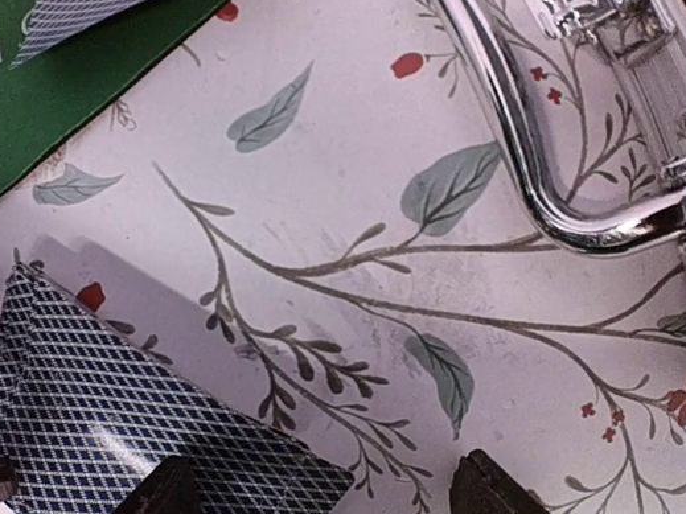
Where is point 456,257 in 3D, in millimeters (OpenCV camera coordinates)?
(25, 0, 98)

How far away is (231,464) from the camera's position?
9.5 centimetres

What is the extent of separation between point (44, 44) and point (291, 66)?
6.9 cm

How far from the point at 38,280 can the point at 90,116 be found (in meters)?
0.046

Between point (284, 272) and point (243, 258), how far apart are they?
0.010 metres

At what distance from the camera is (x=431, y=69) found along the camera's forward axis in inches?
3.87

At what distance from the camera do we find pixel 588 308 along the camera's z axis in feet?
0.313

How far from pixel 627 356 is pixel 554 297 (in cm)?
2.6

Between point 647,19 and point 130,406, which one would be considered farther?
point 130,406

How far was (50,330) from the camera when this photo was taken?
9.7cm

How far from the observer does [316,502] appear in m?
0.096

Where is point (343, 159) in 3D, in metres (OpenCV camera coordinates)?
(0.000, -0.022, 0.100)

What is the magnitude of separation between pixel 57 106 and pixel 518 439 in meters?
0.150

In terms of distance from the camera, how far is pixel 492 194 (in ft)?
0.320

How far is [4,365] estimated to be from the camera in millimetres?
96

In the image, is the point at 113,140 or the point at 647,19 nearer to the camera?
the point at 647,19

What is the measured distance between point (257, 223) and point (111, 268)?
0.135 ft

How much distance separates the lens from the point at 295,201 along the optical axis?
10.1cm

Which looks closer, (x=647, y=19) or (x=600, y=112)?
(x=647, y=19)

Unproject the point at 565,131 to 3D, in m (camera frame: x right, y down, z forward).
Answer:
(0.053, -0.029, 0.096)

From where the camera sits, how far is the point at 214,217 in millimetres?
103
